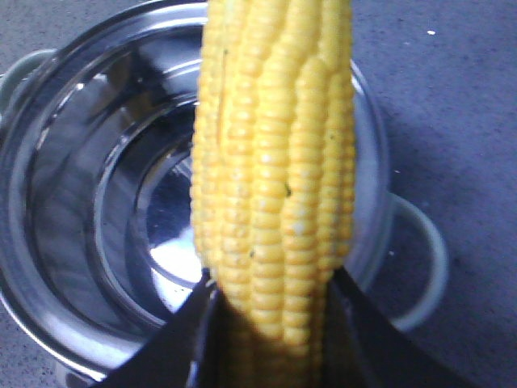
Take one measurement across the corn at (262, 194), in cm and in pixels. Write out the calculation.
Actual size ≈ 4.1 cm
Edge pixels: (191, 194), (352, 194)
Size in pixels = 352 - 191 = 161 px
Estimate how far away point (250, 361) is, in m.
0.090
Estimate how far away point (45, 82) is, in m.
0.259
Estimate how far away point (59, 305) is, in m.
0.201
